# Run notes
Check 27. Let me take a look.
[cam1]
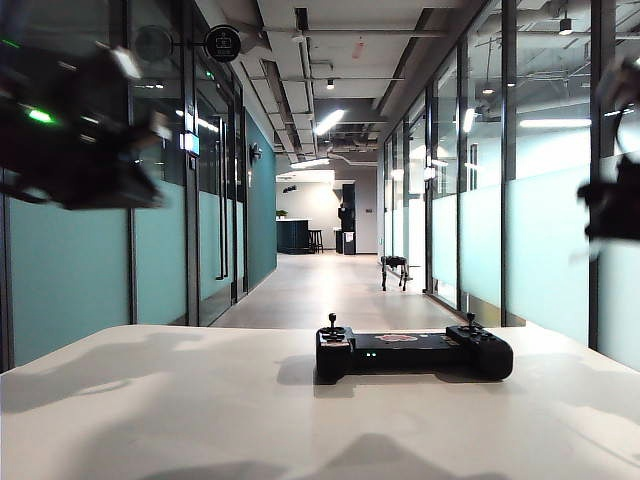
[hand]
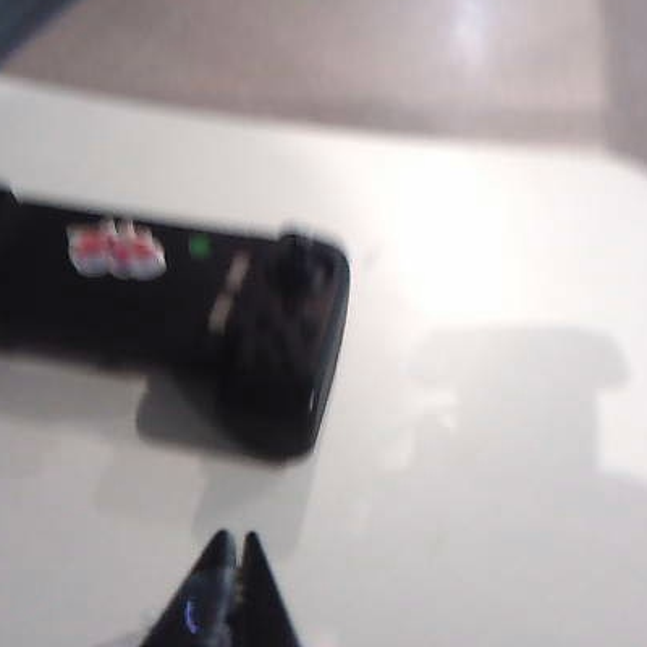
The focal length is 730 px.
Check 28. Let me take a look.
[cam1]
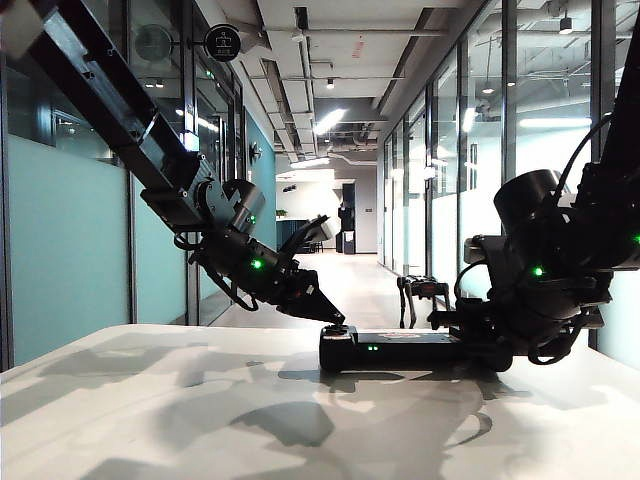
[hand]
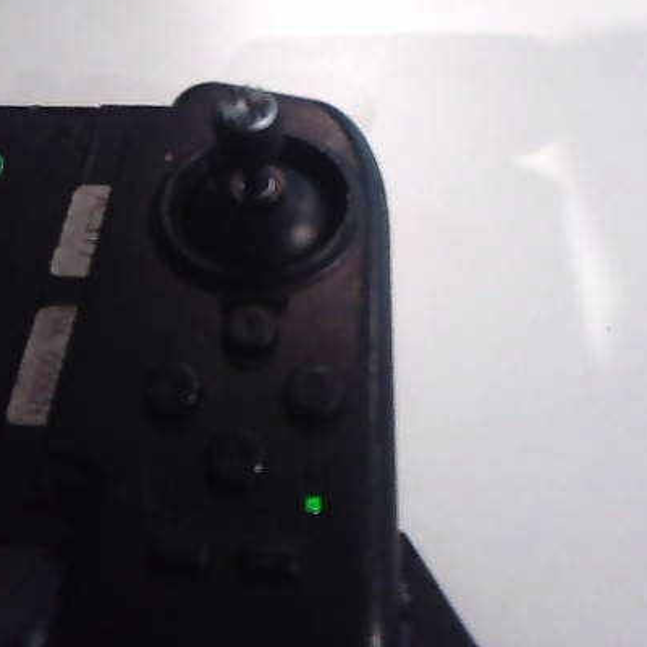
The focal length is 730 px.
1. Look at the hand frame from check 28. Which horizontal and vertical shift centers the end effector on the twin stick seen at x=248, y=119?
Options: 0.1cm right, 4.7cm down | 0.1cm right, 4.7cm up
0.1cm right, 4.7cm up
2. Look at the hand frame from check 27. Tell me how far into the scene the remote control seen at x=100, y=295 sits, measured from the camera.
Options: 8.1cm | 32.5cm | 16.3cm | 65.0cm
32.5cm
